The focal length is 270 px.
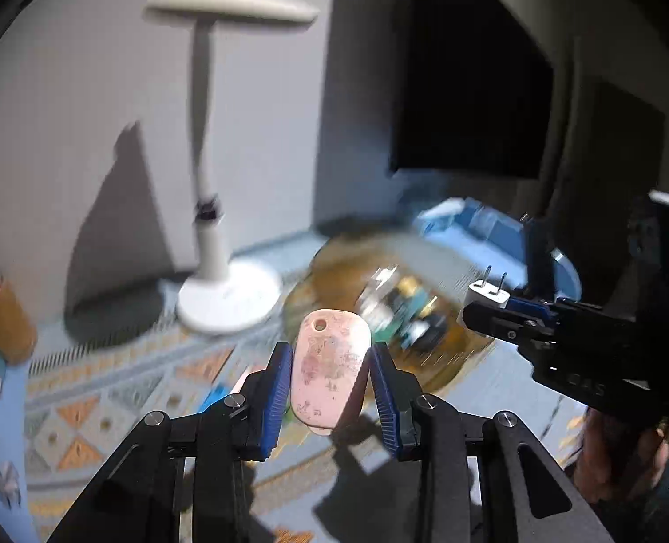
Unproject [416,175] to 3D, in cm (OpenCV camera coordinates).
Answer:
(20.4, -23.8, 62.9)

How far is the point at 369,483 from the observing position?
0.195 m

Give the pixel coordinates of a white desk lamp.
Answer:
(225, 294)

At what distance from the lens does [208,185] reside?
0.315 metres

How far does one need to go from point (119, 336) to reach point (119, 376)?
2.95 inches

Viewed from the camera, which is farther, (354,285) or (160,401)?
(354,285)

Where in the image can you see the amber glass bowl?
[457, 351]

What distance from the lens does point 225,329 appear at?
0.320m

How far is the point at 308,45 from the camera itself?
327 mm

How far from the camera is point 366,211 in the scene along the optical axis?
1.970 ft

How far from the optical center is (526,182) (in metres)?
1.132

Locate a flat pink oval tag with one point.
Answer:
[329, 369]

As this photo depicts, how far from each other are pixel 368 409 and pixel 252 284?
9.52 inches

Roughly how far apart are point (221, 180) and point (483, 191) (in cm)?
89.2

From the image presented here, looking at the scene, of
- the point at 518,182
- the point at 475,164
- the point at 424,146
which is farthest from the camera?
the point at 518,182

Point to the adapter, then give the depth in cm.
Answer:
(487, 294), 15.9 cm

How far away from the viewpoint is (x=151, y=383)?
251 millimetres

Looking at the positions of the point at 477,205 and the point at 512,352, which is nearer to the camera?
the point at 512,352

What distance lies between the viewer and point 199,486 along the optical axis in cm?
3.9

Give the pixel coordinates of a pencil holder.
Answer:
[4, 324]

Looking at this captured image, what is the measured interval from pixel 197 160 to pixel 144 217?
0.140 metres

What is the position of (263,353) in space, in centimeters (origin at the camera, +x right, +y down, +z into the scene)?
(-8.6, 10.0, 31.5)
